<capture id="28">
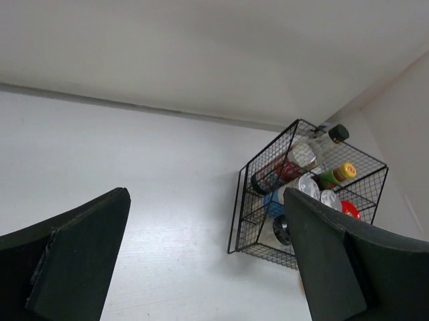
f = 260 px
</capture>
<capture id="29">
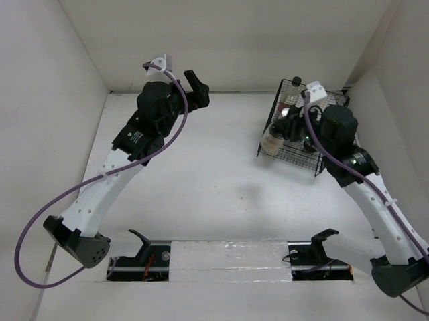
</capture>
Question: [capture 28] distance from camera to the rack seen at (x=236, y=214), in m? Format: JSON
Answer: {"result_m": 0.627}

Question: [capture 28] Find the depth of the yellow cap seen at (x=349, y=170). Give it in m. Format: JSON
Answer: {"result_m": 0.524}

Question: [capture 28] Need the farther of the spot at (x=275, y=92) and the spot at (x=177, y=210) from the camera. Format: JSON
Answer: {"result": "spot at (x=275, y=92)"}

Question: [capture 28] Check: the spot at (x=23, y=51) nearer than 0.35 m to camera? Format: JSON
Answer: {"result": false}

